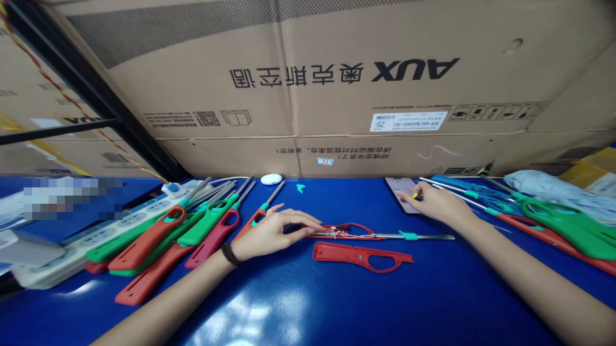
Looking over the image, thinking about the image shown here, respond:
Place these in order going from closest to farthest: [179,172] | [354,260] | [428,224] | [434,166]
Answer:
1. [354,260]
2. [428,224]
3. [434,166]
4. [179,172]

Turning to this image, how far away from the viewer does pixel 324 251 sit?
0.836 feet

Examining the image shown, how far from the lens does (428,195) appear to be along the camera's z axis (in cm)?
29.2

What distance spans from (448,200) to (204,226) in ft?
1.455

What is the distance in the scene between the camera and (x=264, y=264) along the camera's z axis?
24.7cm

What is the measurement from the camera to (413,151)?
1.271 feet

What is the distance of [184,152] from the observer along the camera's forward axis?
427 mm

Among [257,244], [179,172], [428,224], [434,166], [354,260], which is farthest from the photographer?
[179,172]

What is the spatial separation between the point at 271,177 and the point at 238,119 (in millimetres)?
207

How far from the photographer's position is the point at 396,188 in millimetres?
401

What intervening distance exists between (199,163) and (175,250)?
1.008ft

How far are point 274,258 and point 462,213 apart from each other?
0.317m

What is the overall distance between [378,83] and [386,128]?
0.366ft

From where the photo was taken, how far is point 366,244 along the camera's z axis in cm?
26.4

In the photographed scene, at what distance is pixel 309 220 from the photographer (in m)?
0.259

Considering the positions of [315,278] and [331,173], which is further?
[331,173]

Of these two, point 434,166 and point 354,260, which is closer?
point 354,260

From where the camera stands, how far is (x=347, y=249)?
25.6 cm

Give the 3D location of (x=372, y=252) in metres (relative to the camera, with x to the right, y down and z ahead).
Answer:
(0.096, 0.171, 0.252)

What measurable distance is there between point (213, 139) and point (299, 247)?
1.238ft

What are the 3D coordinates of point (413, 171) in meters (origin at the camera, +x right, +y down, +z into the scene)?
(0.289, -0.004, 0.446)

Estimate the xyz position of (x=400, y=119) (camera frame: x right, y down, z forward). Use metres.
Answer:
(0.183, -0.147, 0.324)
